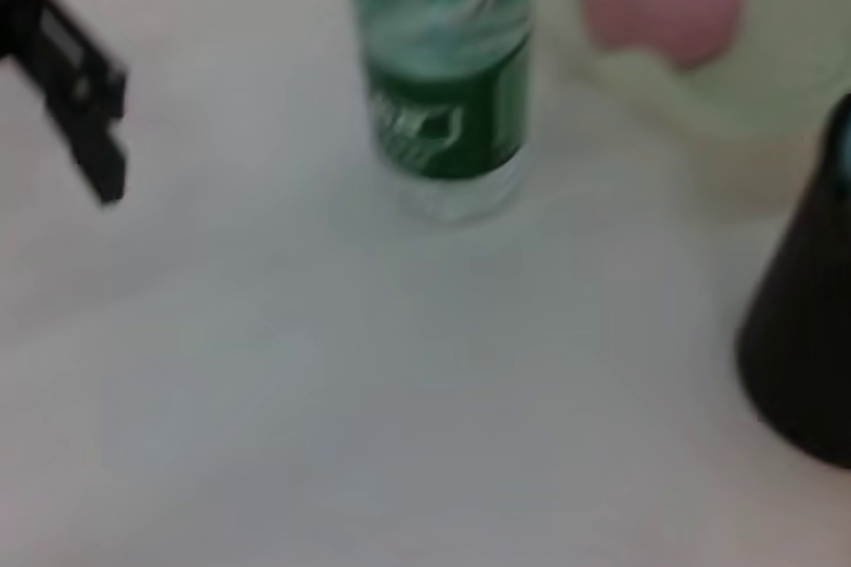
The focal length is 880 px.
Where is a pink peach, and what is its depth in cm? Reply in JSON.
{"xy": [661, 30], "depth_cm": 35.8}
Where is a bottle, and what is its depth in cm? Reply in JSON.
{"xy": [448, 103], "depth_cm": 29.8}
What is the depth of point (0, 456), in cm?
32.0
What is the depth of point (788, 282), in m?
0.26
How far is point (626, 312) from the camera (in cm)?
32.5
